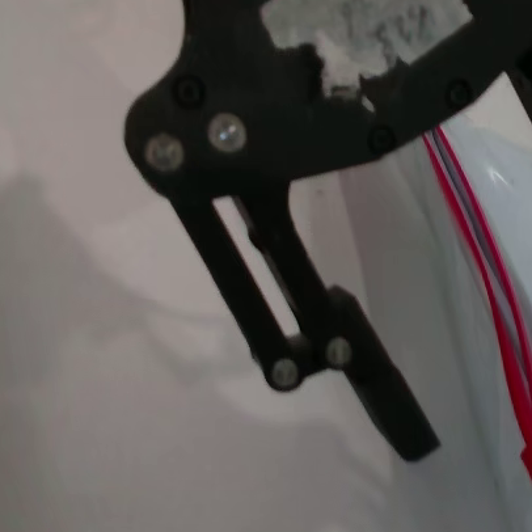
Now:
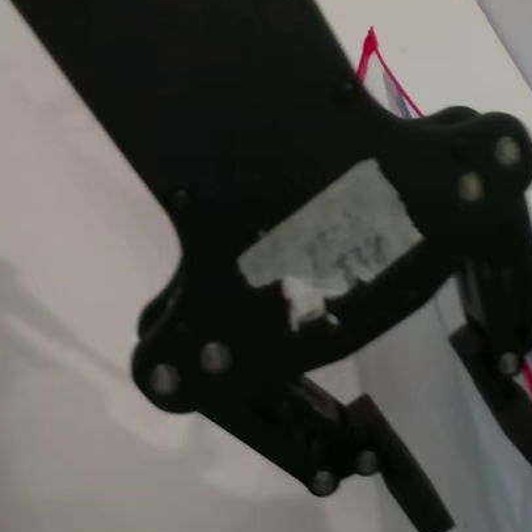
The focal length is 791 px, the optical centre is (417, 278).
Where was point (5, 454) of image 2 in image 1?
[15, 405]
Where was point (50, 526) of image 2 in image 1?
[63, 478]
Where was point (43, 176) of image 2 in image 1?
[51, 122]
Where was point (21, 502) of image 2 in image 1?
[32, 454]
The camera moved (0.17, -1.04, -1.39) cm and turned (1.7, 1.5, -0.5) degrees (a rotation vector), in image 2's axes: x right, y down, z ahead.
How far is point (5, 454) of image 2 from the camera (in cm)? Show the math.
Same point in image 1: (15, 405)
Lens distortion: too large to triangulate
Depth ≈ 23.6 cm
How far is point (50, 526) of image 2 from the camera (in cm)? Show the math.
Same point in image 1: (63, 478)
Lens distortion: small
Without the rotation = (63, 478) rotated by (-1.7, -1.5, 0.5) degrees = (33, 503)
Disparity in y = 503 - 526 = -23 px
Pixels from centre = 503 - 278 = 225 px
Depth = (focal length * move down - pixels from centre * move ahead) / disparity = (791 * (-1.04) - 225 * (-1.39)) / (-23) = (-822.64 - (-312.75)) / (-23) = -509.89 / (-23) = 22.2 cm
